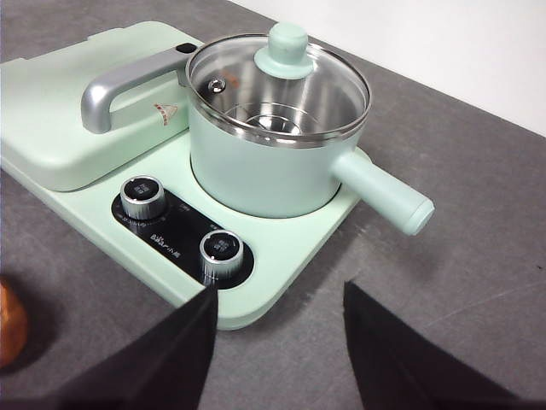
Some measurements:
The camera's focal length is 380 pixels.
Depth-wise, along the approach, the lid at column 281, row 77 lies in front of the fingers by 21.4cm.
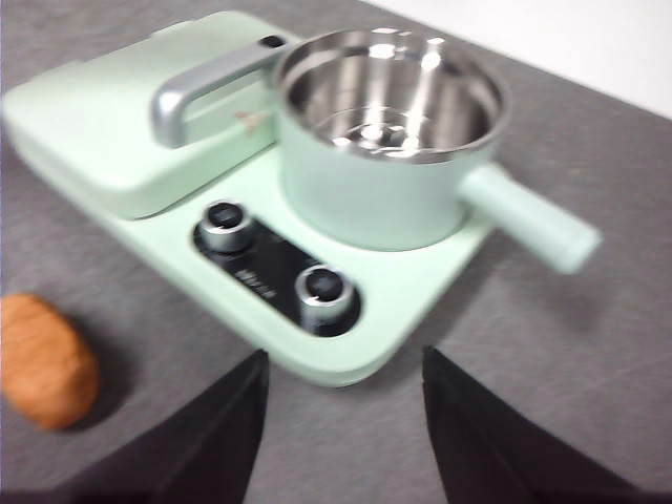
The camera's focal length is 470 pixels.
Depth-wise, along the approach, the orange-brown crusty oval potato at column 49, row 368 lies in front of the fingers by 12.3cm.
